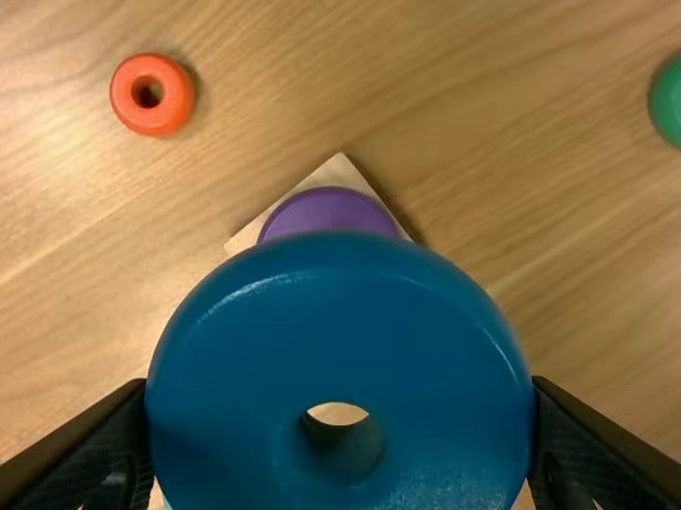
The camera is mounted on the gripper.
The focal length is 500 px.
What's the straight distance from point x=564, y=139 over to point x=13, y=23 in meters? -> About 0.319 m.
Who is nearer to the camera, point x=274, y=85 or point x=446, y=509? -> Point x=446, y=509.
Checking: how far is point x=564, y=65 from my camera right now in meters? -> About 0.285 m.
Give me the depth of point x=524, y=278. In meters, please. -> About 0.302 m.
Of point x=564, y=139 and point x=291, y=301, is the latter farther from the camera? (yes/no) -> No.
Depth to point x=13, y=23, please. In meters, please. -> About 0.263 m.
Please estimate how far point x=564, y=65 lies from point x=446, y=509. In meters, please. -> About 0.278 m.
